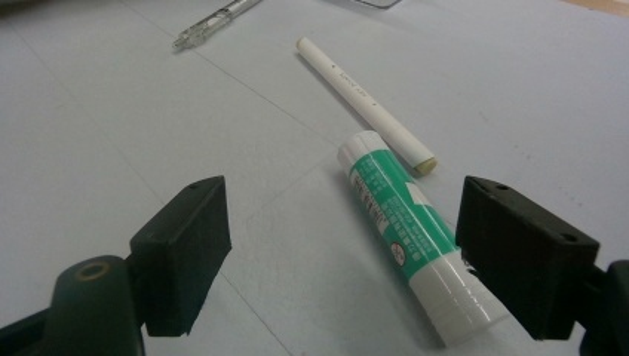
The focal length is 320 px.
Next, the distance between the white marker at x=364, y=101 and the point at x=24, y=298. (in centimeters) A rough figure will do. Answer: 19
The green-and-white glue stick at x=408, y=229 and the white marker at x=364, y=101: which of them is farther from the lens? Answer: white marker
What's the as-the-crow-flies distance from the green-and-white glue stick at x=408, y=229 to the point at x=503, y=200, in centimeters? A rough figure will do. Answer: 5
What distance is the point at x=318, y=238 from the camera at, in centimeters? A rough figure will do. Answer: 15
